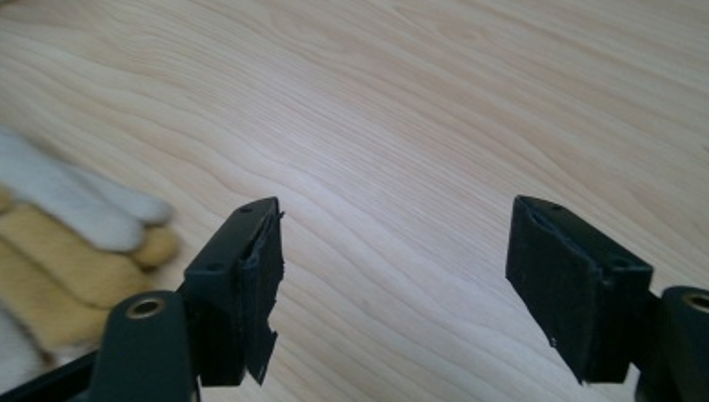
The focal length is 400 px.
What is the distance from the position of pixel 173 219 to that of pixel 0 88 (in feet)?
0.546

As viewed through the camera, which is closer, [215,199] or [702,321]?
[702,321]

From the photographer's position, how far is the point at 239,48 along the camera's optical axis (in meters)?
0.276

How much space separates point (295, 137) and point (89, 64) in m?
0.159

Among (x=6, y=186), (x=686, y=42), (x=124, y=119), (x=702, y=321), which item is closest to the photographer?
(x=702, y=321)

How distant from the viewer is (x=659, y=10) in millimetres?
296

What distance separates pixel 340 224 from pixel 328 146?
52 millimetres

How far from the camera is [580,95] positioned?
251 mm

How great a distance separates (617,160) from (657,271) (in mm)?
67

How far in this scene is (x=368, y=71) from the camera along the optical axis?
262 mm

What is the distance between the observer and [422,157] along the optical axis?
22.7cm

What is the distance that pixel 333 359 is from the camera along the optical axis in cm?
17.2

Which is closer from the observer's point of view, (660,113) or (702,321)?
(702,321)

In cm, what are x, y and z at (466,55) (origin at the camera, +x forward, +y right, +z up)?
(27.0, 7.7, 10.1)

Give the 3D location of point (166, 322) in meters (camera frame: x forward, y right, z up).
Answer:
(0.063, -0.030, -0.019)

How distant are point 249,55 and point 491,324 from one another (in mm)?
226

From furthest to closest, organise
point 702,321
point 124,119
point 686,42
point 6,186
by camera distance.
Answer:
point 686,42 → point 124,119 → point 6,186 → point 702,321

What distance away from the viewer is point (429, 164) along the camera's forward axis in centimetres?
22.4

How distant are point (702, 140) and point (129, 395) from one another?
12.04 inches

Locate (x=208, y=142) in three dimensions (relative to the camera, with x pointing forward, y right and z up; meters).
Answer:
(0.232, -0.086, 0.034)

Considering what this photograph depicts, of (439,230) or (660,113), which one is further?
(660,113)

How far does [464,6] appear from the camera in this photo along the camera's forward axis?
0.980ft

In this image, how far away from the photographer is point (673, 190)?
0.215 metres
